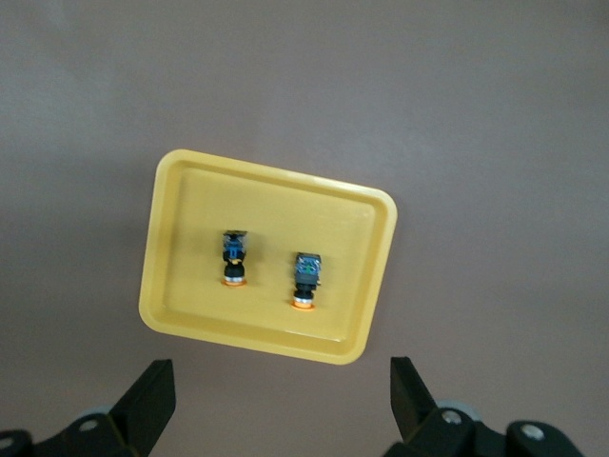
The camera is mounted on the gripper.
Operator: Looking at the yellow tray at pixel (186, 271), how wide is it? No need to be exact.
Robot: about 33 centimeters
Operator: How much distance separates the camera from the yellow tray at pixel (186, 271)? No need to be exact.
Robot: about 54 centimeters
